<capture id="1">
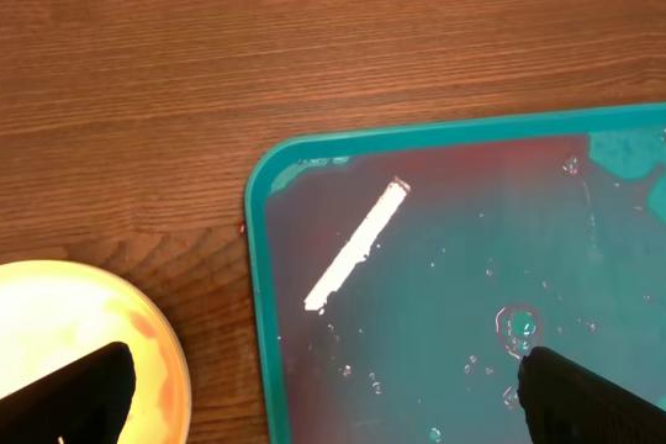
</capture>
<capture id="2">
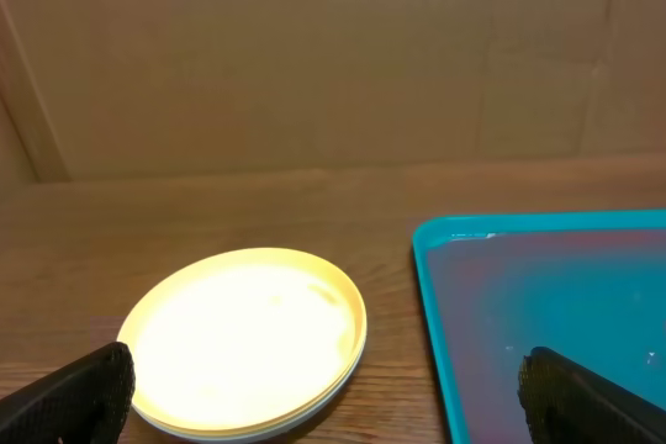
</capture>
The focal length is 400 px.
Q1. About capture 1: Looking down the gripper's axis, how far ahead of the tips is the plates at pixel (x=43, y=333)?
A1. about 13.4 centimetres

